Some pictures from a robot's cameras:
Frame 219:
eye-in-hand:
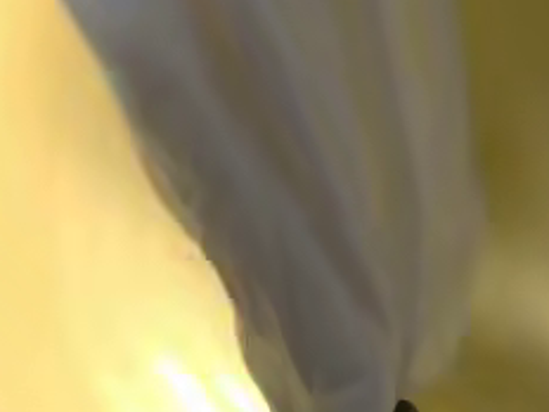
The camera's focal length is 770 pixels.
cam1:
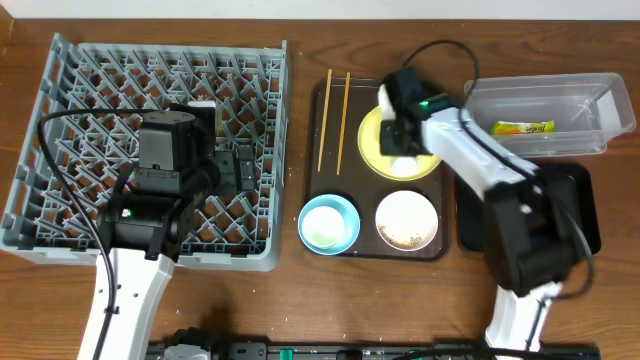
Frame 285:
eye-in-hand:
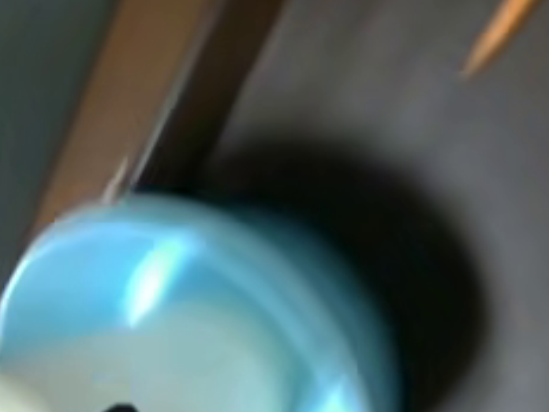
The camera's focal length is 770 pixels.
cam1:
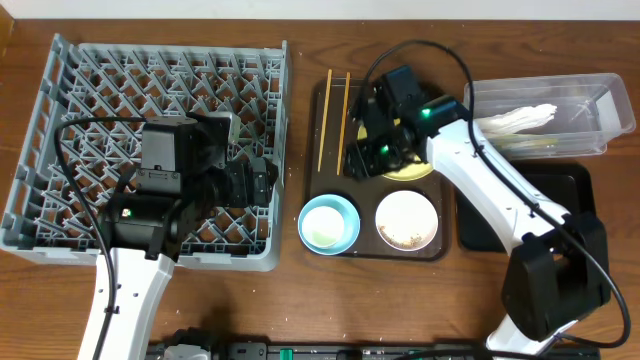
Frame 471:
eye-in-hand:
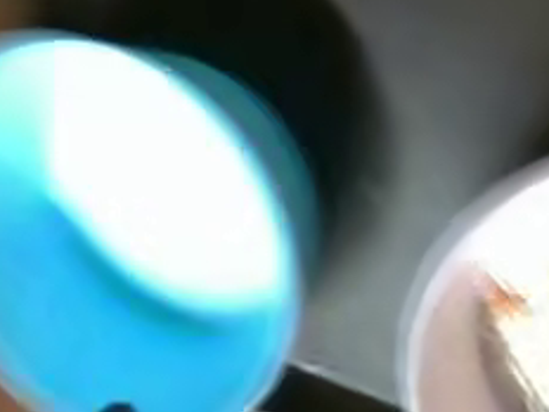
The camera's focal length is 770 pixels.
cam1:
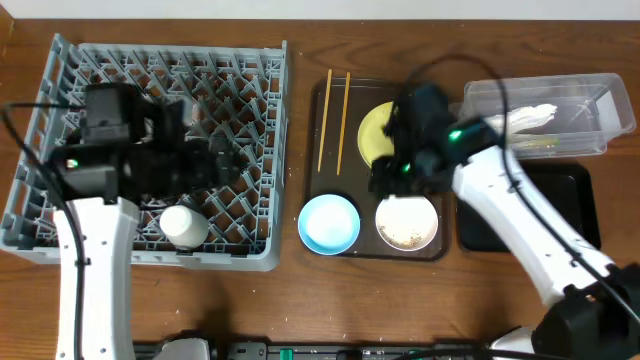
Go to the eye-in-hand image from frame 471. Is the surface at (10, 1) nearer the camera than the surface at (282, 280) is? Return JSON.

{"estimate": false}

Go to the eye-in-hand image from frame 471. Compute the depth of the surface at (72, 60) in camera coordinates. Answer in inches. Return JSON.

{"estimate_in": 8.3}

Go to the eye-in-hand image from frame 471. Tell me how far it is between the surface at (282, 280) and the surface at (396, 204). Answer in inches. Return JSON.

{"estimate_in": 1.9}

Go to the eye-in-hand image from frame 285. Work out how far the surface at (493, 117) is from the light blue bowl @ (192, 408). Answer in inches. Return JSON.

{"estimate_in": 4.2}

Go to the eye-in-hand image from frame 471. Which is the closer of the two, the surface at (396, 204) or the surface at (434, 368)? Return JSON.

{"estimate": "surface at (434, 368)"}

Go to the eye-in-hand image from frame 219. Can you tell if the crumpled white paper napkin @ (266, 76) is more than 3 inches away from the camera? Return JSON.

{"estimate": true}

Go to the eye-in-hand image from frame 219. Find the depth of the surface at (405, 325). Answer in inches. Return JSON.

{"estimate_in": 4.8}

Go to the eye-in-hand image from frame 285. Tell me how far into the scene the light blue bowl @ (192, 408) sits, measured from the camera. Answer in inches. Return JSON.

{"estimate_in": 8.0}

